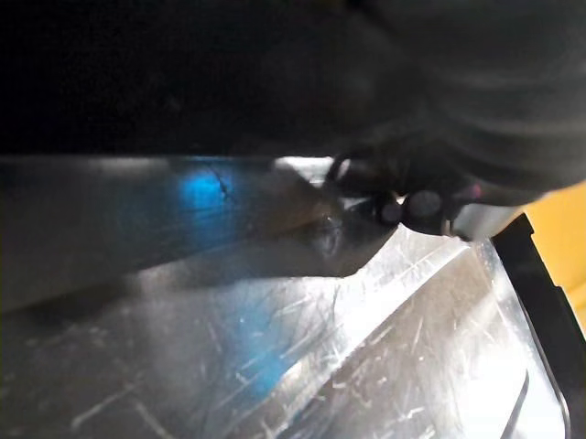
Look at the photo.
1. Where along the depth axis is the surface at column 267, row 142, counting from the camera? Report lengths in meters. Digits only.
0.060
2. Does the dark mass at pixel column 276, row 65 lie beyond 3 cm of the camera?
yes
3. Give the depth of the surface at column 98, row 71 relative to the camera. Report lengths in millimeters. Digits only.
40
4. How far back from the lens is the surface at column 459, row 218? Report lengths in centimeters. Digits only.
6.6
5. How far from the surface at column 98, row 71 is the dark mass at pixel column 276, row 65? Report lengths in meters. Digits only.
0.028
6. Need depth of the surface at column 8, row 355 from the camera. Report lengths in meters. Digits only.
0.031
